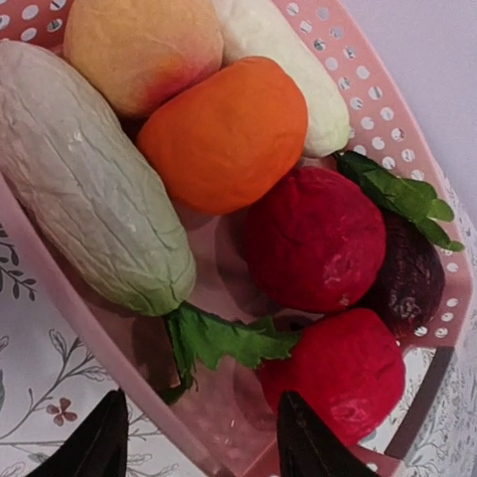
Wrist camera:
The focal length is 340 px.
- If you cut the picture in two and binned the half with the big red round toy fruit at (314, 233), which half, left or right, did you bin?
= right
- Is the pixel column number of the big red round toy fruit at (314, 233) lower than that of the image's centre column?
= no
